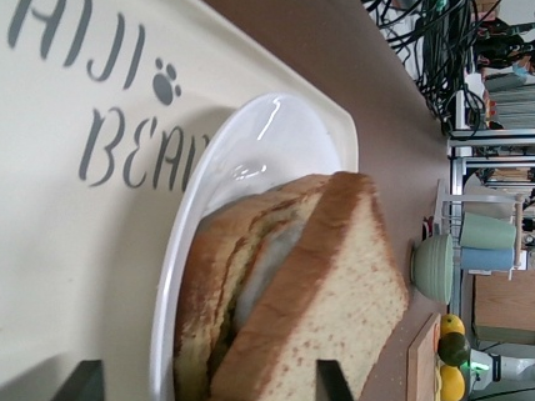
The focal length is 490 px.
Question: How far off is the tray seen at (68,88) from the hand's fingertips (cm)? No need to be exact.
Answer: About 11 centimetres

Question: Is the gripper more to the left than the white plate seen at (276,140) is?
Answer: Yes

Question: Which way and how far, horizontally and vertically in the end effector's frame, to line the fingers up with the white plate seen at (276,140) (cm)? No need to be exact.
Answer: 3 centimetres right, then 8 centimetres up

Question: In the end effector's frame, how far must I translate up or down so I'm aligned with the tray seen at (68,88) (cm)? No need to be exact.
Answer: 10 centimetres up

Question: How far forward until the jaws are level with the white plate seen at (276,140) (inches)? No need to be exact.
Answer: About 4 inches

